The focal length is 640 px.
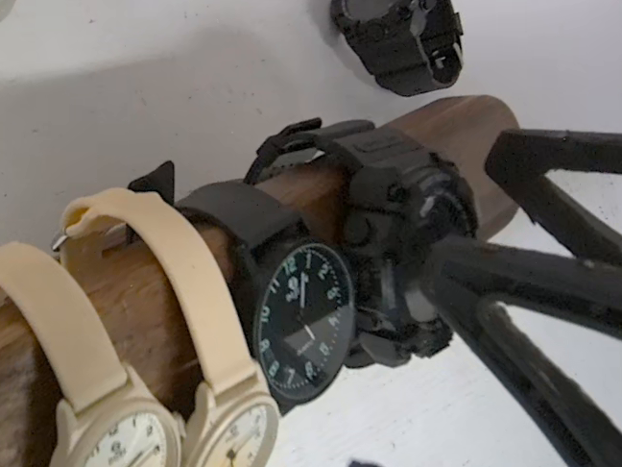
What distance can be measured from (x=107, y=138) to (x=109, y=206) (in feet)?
0.313

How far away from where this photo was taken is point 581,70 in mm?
556

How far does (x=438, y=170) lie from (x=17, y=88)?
14.4 cm

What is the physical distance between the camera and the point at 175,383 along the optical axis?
0.497 feet

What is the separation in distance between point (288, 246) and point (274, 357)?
0.086ft

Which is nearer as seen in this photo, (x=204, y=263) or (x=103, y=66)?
(x=204, y=263)

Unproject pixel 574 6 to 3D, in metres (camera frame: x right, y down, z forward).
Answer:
(0.189, -0.167, 0.573)

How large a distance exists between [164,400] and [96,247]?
37mm

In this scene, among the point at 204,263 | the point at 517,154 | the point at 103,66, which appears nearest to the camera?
the point at 204,263

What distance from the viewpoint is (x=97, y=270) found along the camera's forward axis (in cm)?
14.6

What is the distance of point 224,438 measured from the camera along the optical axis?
0.156 metres

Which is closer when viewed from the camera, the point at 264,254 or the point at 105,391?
the point at 105,391

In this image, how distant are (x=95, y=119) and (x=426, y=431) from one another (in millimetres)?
212

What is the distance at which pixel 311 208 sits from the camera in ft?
0.637

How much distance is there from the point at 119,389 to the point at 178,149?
0.153m

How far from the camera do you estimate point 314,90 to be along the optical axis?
0.342m

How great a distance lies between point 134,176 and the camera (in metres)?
0.254

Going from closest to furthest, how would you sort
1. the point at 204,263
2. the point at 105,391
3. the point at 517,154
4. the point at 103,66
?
the point at 105,391
the point at 204,263
the point at 517,154
the point at 103,66

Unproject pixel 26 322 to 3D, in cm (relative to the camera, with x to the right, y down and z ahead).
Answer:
(-5.7, 1.8, 12.6)

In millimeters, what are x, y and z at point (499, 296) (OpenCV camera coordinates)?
(37, 11, 165)

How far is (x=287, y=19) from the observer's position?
1.106 ft

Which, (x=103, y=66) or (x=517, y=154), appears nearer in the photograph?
(x=517, y=154)

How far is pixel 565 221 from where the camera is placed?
22.5 centimetres
